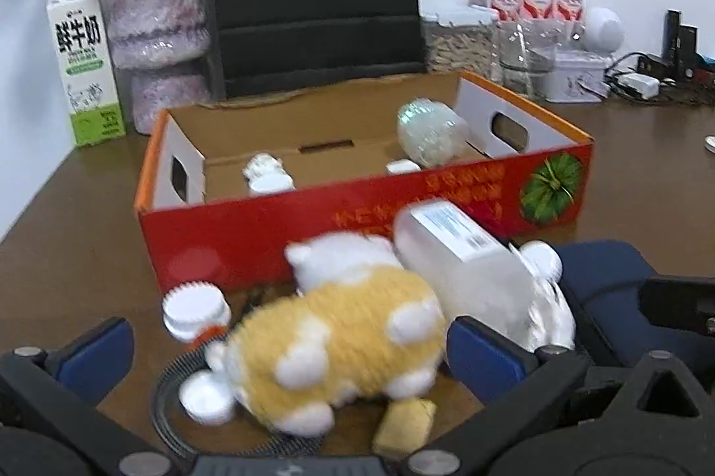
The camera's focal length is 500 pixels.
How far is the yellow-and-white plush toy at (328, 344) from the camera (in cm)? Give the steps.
Physical span ≈ 9.6 cm
Edges: (251, 413), (410, 272)
Span in pixels = √((410 − 251)² + (413 − 272)²) = 213 px
Depth = focal length × physical span / span in pixels = 500 × 9.6 / 213 = 22.5 cm
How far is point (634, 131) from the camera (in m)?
0.51
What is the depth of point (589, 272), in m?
0.25
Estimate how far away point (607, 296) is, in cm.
22.5
